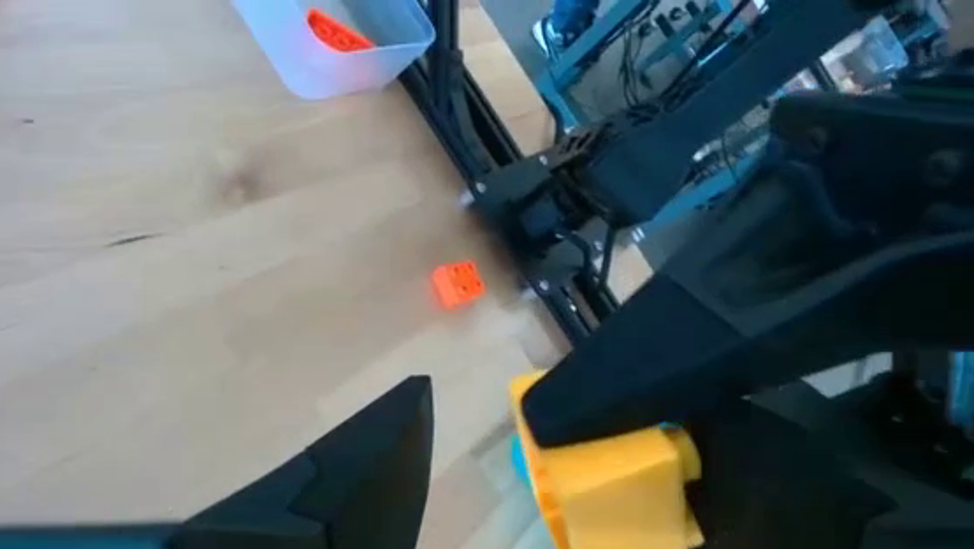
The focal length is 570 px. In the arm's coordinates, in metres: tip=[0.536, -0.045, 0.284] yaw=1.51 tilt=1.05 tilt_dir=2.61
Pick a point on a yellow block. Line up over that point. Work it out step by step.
Yellow block: pixel (609, 483)
Spot straight below the gripper: (548, 411)
Gap right in the image ≈ -0.006 m (as if seen from straight overhead; perspective puts the point's pixel right of the landing spot)
Gap up in the image ≈ -0.018 m
Image right, in the arm's axes = (cos(yaw), sin(yaw)) = (cos(1.51), sin(1.51)) = (0.061, 0.998)
Image up, in the arm's axes = (-sin(yaw), cos(yaw)) = (-0.998, 0.061)
Move = gap right · image right + gap up · image up = -0.006 · (0.061, 0.998) + (-0.018) · (-0.998, 0.061) = (0.018, -0.007) m
Target = tip + move = (0.536, -0.045) + (0.018, -0.007) = (0.554, -0.052) m
Length of the move = √(0.018² + (-0.007)²) = 0.019 m
Already lined up (within 0.02 m)? 0.019 < 0.02, so yes
